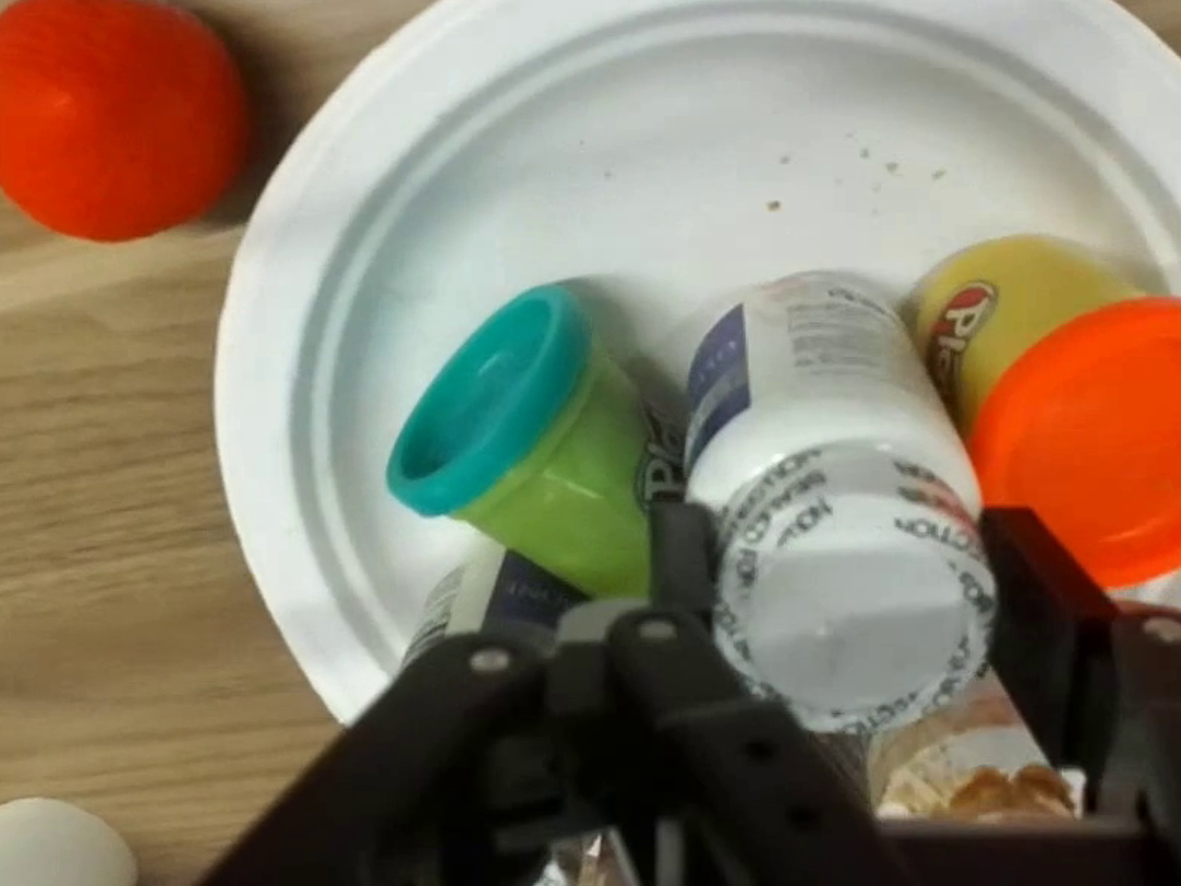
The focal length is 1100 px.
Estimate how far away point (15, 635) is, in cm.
27.9
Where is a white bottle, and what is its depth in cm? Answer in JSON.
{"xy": [830, 472], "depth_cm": 15.7}
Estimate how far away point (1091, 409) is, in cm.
17.8
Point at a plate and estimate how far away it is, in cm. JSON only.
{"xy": [756, 88], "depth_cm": 20.8}
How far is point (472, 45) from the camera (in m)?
0.189
